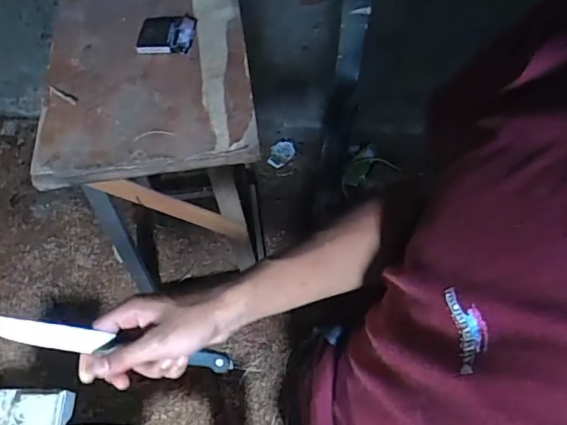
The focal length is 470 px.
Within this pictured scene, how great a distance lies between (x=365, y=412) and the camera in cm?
37.5

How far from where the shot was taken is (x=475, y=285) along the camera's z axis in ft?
0.838

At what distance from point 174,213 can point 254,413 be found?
2.263 feet

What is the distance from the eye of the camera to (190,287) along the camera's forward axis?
159.1 centimetres

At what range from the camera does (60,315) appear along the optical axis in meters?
1.558

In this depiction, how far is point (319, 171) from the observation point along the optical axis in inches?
70.92

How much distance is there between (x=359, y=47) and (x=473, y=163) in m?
0.823

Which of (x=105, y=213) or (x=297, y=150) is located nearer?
(x=105, y=213)

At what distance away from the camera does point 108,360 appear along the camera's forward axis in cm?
38.8

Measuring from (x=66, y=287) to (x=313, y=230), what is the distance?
88.3 cm

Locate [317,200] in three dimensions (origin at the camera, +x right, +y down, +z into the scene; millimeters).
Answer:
(124, -43, 1743)

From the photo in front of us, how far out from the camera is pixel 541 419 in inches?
8.20

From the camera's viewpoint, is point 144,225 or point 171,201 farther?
point 144,225

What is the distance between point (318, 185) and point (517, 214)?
153.3 cm

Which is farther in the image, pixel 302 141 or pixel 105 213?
pixel 302 141

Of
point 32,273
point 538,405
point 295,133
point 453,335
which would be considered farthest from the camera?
point 295,133

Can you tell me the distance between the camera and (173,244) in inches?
65.14

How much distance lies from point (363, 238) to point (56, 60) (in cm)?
68.1

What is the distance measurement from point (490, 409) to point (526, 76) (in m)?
0.183

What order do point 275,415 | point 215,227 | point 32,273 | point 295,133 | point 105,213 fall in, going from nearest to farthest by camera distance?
point 105,213, point 215,227, point 275,415, point 32,273, point 295,133

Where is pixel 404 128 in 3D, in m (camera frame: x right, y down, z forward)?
(0.503, -0.351, 2.012)

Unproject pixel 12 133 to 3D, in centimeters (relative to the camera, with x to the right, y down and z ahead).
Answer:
(-118.5, -34.6, 199.9)

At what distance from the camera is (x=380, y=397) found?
0.340 meters
